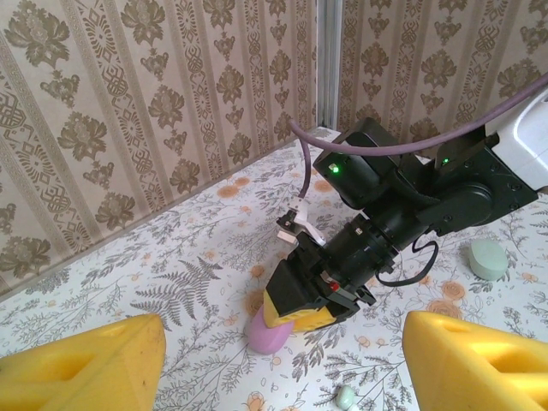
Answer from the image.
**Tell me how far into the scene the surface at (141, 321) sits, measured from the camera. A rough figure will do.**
8 centimetres.

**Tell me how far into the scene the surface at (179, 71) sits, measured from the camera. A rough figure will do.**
56 centimetres.

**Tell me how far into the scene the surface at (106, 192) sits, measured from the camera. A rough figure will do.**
54 centimetres.

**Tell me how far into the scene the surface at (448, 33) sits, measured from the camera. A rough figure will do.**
61 centimetres.

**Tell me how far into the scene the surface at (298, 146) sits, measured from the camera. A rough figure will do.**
76 centimetres.

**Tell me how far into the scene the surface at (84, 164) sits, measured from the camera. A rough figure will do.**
50 centimetres.

